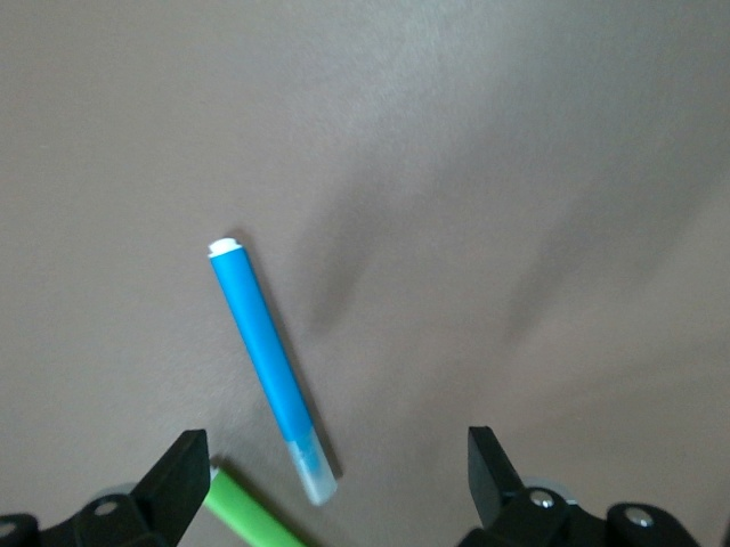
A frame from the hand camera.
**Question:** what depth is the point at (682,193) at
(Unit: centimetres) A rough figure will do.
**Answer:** 19 centimetres

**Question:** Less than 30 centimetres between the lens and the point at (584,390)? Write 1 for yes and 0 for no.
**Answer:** 1

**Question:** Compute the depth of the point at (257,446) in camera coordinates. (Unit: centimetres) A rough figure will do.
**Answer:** 22 centimetres

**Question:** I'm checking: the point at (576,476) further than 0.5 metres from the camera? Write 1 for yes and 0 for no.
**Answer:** 0

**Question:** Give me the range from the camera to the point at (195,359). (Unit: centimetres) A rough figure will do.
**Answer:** 21 centimetres

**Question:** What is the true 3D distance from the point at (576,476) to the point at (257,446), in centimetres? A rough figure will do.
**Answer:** 16 centimetres

